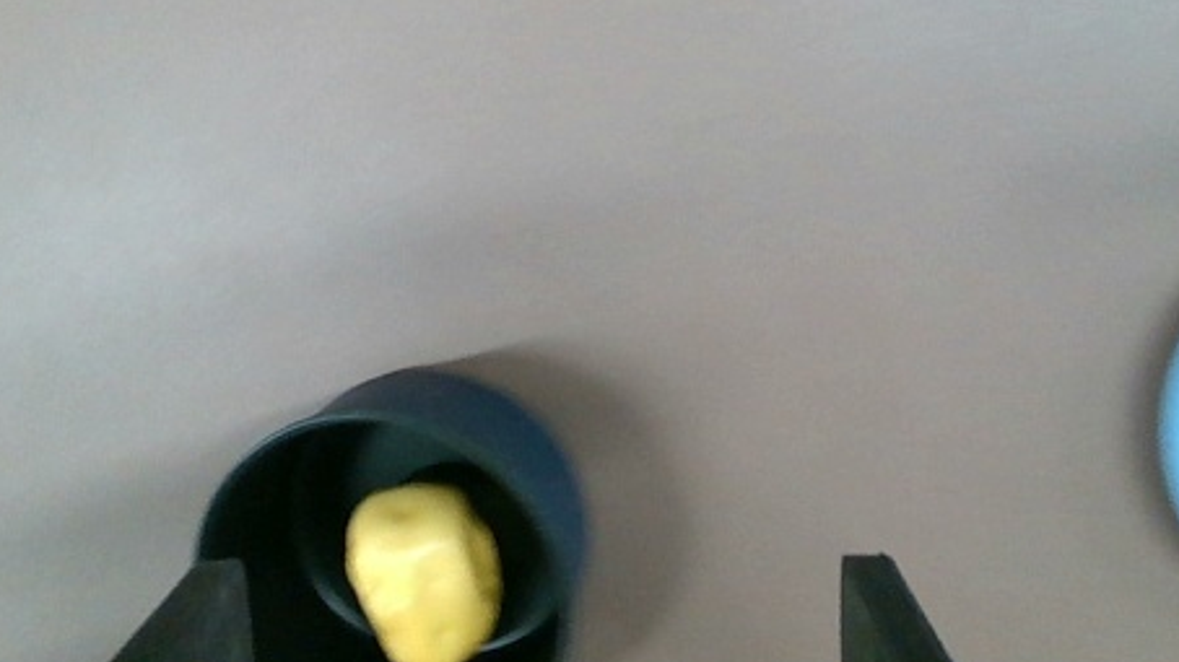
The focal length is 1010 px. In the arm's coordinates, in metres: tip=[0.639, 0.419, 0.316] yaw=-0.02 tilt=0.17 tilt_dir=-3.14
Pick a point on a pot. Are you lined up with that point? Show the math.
Pot: at (271, 621)
Going straight down, the gripper lands at: (696, 250)
Error right in the image ≈ -0.199 m
Error up in the image ≈ -0.175 m
Image right, in the arm's axes = (cos(yaw), sin(yaw)) = (cos(-0.02), sin(-0.02)) = (1.000, -0.020)
Image up, in the arm's axes = (-sin(yaw), cos(yaw)) = (0.020, 1.000)
Move = error right · image right + error up · image up = -0.199 · (1.000, -0.020) + (-0.175) · (0.020, 1.000) = (-0.203, -0.171) m
Target = tip + move = (0.639, 0.419) + (-0.203, -0.171) = (0.436, 0.248) m
Distance to move = √((-0.203)² + (-0.171)²) = 0.265 m
Lined up (within 0.02 m)? 0.265 ≥ 0.02, so no
